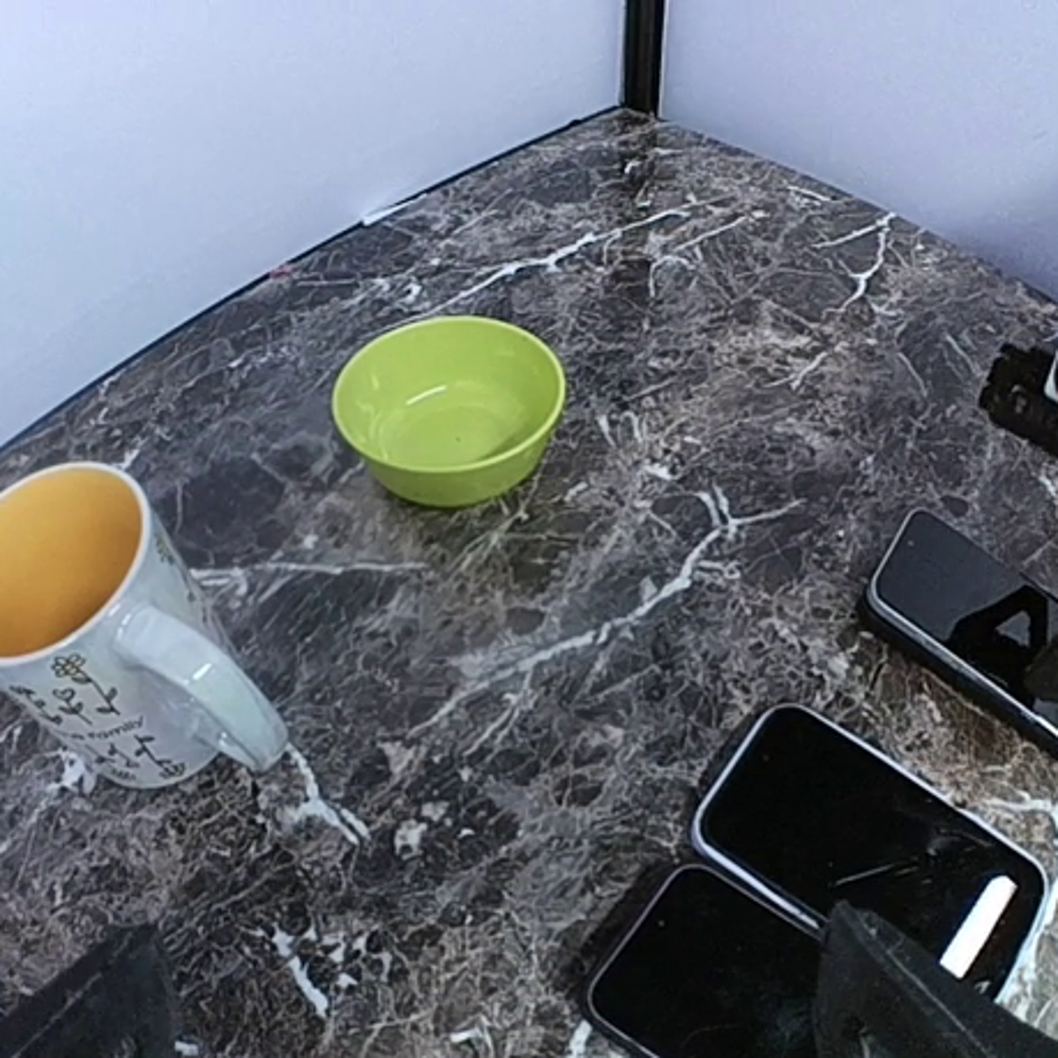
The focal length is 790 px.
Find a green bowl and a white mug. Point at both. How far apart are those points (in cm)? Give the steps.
Green bowl: pixel (448, 404), depth ≈ 42.1 cm
White mug: pixel (70, 598), depth ≈ 29.9 cm
Offset across the image ≈ 18.3 cm
Depth offset = 42.1 - 29.9 = 12.2 cm
Total distance = sqrt(offset across the image^2 + depth offset^2) = sqrt(18.3^2 + 12.2^2) = 22.0 cm
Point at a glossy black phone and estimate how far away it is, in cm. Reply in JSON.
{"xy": [706, 990], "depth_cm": 24.7}
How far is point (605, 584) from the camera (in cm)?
36.6
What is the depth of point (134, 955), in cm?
8.4
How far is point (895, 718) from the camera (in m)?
0.313
